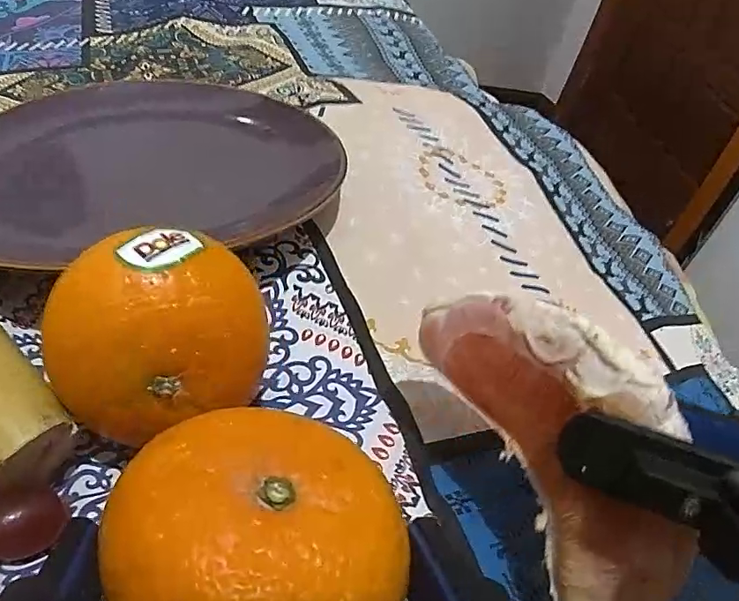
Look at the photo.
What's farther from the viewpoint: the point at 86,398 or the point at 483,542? The point at 483,542.
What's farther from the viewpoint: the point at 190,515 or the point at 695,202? The point at 695,202.
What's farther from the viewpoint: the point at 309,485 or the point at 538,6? The point at 538,6.
